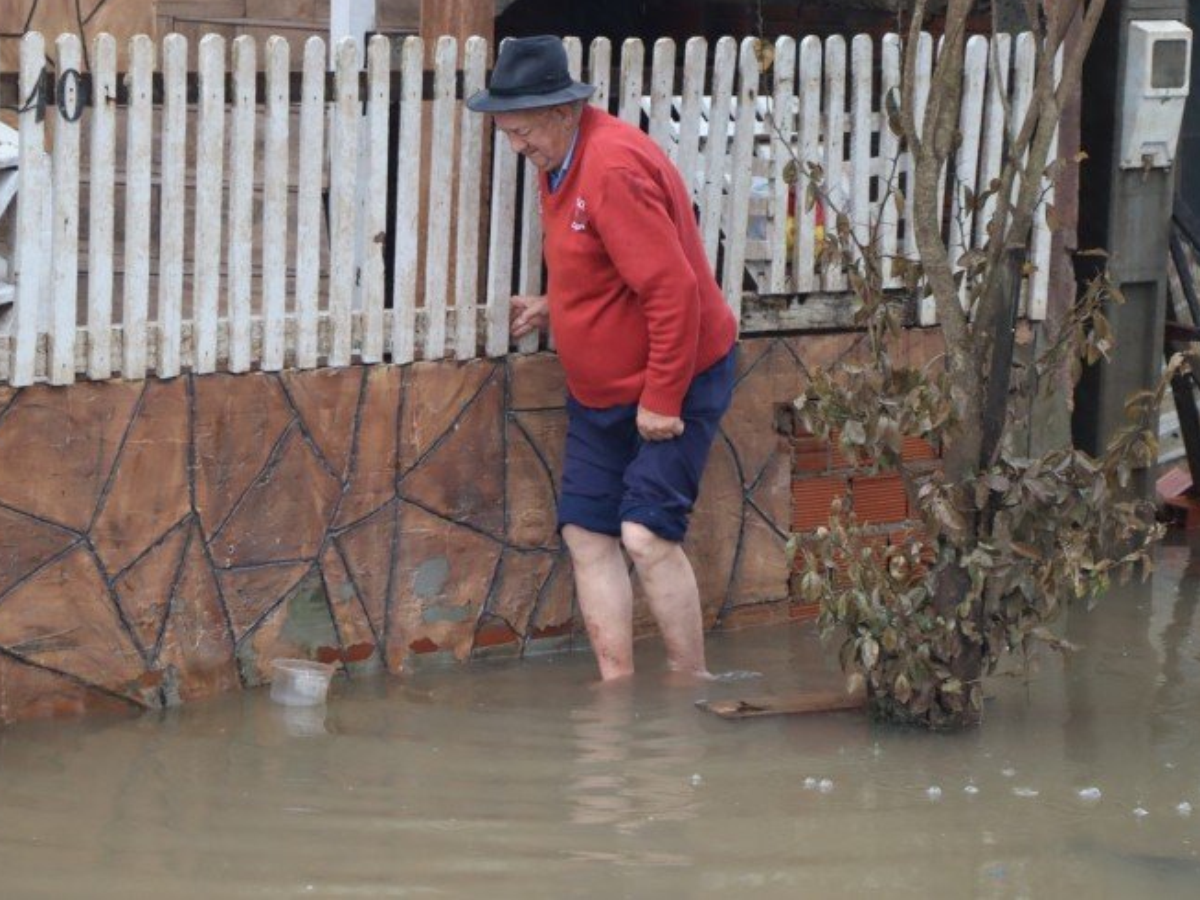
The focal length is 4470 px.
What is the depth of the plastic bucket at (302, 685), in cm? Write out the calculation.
Endpoints: (269, 682), (331, 682)
Actual size ≈ 17.0 cm
Size in the image = 331 - 269 = 62 px
Depth = focal length · actual size / size in the image = 4470 · 17.0 / 62 = 1225.6 cm
